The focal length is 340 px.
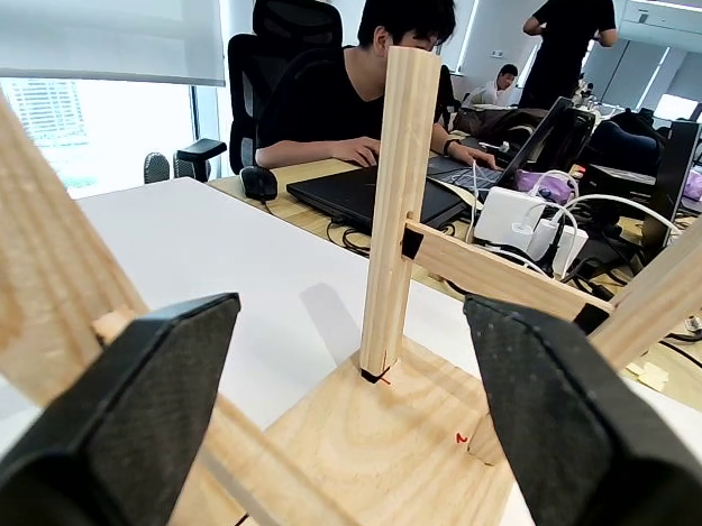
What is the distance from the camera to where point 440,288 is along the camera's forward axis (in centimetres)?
39.7

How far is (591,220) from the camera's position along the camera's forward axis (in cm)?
62.2

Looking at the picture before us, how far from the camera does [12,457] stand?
0.045 metres

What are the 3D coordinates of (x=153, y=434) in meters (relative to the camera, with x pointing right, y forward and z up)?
(-0.037, 0.062, -0.032)

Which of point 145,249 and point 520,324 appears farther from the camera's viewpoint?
point 145,249

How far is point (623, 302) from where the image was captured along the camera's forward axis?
15.5cm

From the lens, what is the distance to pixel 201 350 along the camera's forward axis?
79 mm

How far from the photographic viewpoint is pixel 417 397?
9.60 inches

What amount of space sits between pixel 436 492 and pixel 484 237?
41.0 centimetres

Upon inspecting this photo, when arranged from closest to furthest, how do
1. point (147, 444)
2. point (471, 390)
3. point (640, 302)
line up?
point (147, 444), point (640, 302), point (471, 390)

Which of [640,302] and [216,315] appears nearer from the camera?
[216,315]

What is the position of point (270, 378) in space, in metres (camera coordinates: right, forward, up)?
(-0.060, 0.246, -0.085)

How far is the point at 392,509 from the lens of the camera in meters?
0.177

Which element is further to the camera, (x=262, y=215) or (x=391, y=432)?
(x=262, y=215)

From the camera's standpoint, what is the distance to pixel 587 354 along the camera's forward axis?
0.060m

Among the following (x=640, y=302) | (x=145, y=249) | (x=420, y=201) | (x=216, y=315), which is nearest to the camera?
(x=216, y=315)

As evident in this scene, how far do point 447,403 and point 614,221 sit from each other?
59.8 centimetres

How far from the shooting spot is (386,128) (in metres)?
0.182

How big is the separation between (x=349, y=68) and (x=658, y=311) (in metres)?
0.987

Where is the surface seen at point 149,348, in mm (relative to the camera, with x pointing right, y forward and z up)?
(-37, 63, -16)

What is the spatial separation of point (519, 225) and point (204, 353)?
1.619 feet

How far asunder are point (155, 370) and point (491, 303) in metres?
0.078

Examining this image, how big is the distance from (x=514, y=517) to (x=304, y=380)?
0.155 m
